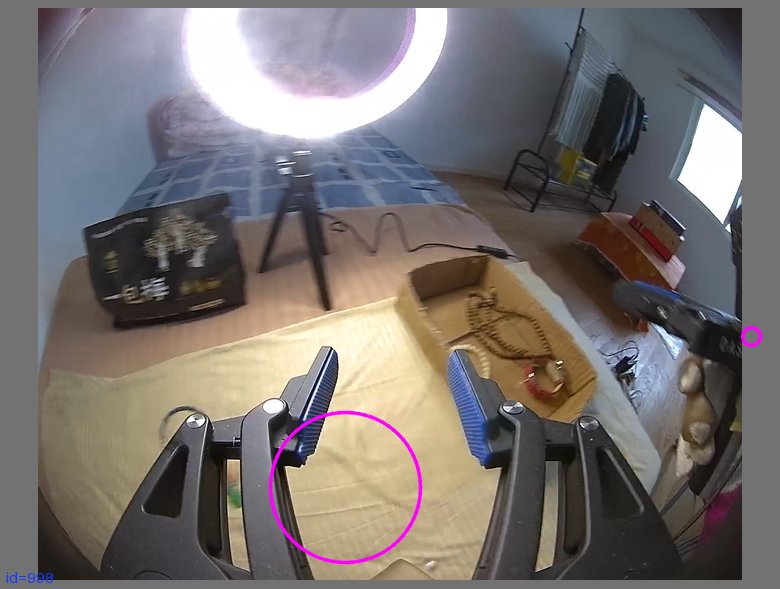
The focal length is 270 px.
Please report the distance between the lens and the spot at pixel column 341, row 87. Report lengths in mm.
around 215 mm
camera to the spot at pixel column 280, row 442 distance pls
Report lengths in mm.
around 64 mm
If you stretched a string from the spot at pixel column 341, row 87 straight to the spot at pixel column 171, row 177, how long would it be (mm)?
around 760 mm
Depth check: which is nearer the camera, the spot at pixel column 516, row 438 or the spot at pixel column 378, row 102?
the spot at pixel column 516, row 438
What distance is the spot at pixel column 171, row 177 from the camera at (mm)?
around 597 mm
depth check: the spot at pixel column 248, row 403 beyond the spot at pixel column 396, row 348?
no
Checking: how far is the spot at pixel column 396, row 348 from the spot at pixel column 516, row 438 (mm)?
around 270 mm
